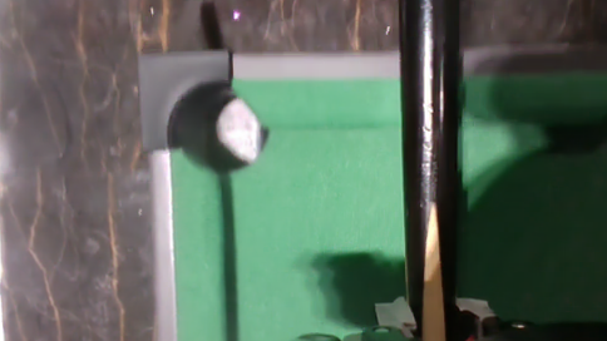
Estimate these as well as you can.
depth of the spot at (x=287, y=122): 23 centimetres.
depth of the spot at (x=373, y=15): 29 centimetres.
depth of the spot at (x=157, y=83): 23 centimetres.
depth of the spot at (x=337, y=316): 24 centimetres.
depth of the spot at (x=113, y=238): 31 centimetres.
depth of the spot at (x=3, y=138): 32 centimetres.
